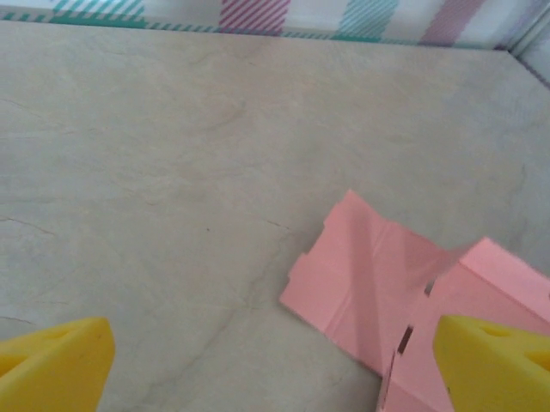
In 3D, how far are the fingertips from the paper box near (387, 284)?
16.2 cm.
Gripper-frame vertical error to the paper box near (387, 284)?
Down by 7.8 cm.
